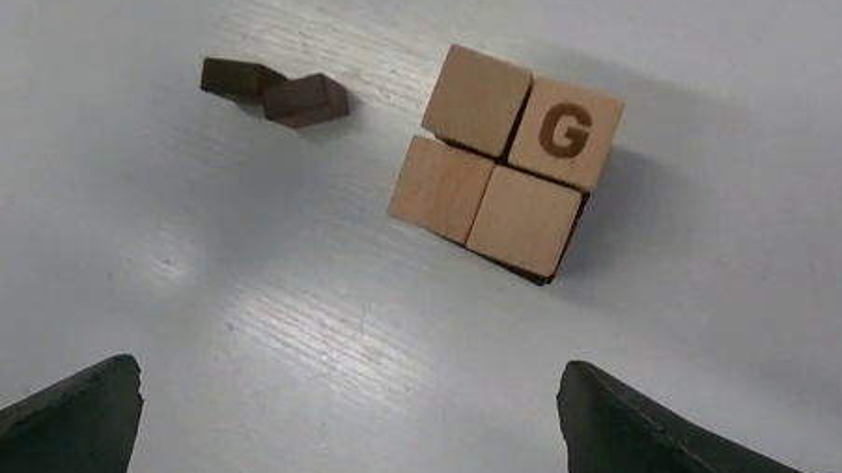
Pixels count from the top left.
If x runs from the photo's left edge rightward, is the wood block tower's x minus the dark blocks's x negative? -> no
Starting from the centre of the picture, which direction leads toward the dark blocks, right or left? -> left
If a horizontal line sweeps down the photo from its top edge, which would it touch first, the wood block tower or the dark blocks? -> the dark blocks
